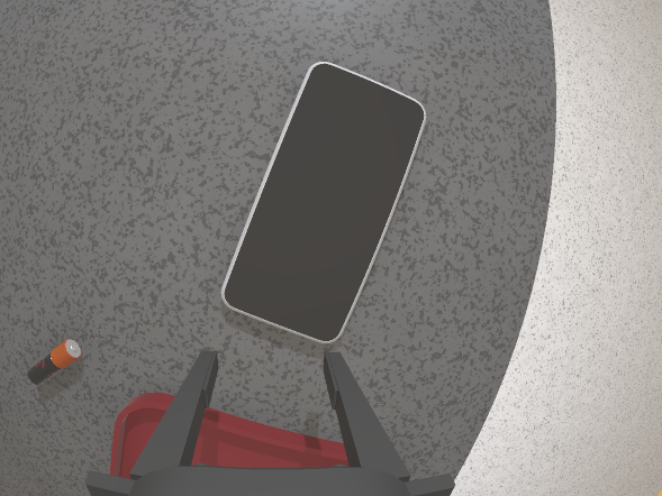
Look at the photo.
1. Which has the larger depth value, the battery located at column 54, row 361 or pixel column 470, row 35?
pixel column 470, row 35
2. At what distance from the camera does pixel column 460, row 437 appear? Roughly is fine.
21 cm
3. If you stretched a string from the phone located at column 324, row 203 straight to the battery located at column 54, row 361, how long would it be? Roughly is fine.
19 cm
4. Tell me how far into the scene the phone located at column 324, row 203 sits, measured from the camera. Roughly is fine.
18 cm
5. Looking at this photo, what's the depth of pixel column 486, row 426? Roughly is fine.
131 cm
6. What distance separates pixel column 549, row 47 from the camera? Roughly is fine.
19 cm
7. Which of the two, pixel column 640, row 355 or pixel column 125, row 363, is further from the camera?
pixel column 640, row 355
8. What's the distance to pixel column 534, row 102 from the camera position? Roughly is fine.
19 cm
